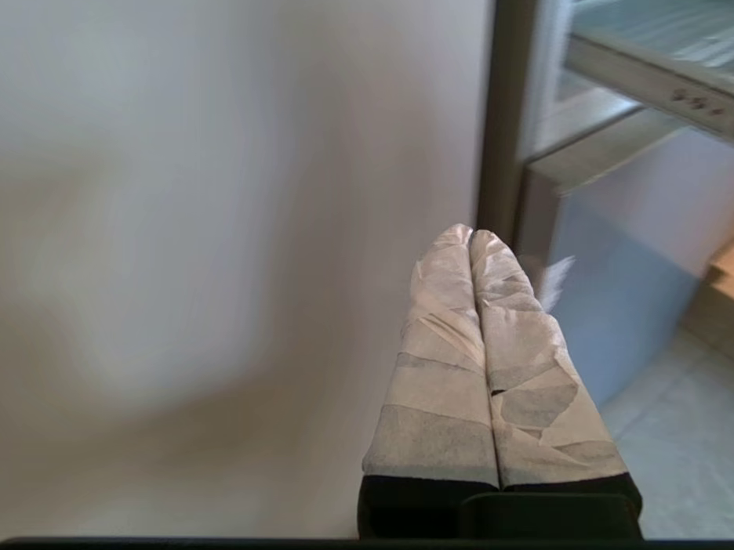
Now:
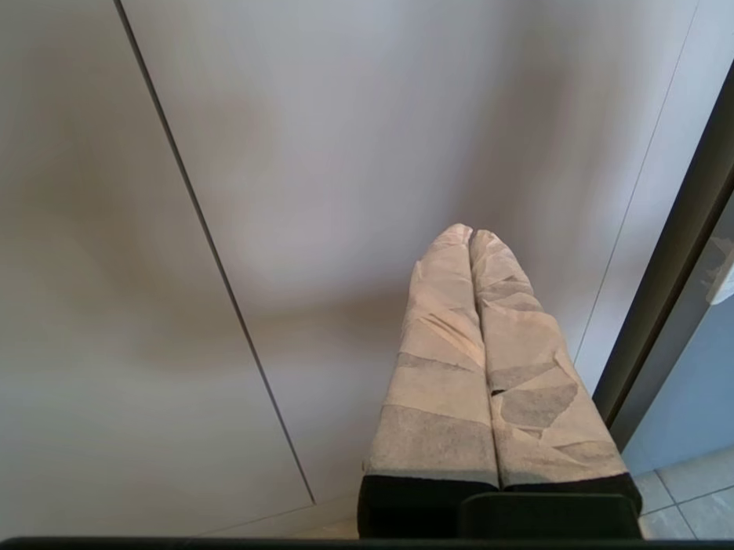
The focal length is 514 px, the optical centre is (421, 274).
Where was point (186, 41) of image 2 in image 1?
out of view
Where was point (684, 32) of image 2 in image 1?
[419, 68]
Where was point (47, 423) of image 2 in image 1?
out of view
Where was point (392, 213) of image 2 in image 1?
[127, 361]
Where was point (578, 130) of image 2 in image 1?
[336, 197]
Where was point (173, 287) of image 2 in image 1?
out of view
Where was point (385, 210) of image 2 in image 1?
[114, 361]
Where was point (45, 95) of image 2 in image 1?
out of view
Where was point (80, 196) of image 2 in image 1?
out of view
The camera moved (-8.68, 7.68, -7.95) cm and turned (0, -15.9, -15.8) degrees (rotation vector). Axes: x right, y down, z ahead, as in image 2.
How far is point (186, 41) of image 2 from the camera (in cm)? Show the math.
In image 1: out of view, so can't triangulate
Depth by eye ≈ 34.4 cm
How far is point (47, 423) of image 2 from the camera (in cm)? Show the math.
In image 1: out of view, so can't triangulate
Depth by eye ≈ 56.1 cm
